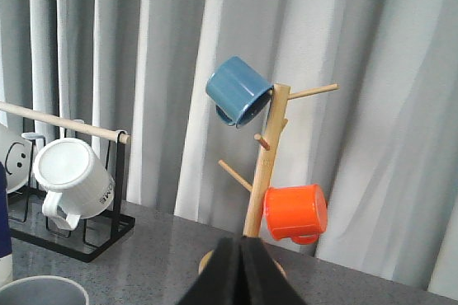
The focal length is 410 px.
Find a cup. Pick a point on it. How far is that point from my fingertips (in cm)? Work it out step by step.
Where the fingertips would meet: pixel (248, 280), depth ≈ 11.7 cm
Cup: pixel (236, 87), depth ≈ 51.8 cm
Ahead = object depth − fingertip depth = 51.8 − 11.7 = 40.1 cm
Right of the fingertips ≈ -0.5 cm
Down from the fingertips ≈ -13.6 cm
Total distance = √(ahead² + right² + down²) = √(40.1² + (-0.5)² + (-13.6)²) = 42.3 cm
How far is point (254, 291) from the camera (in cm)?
8.2
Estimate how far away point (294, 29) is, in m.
0.624
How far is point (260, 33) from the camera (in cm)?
66.0
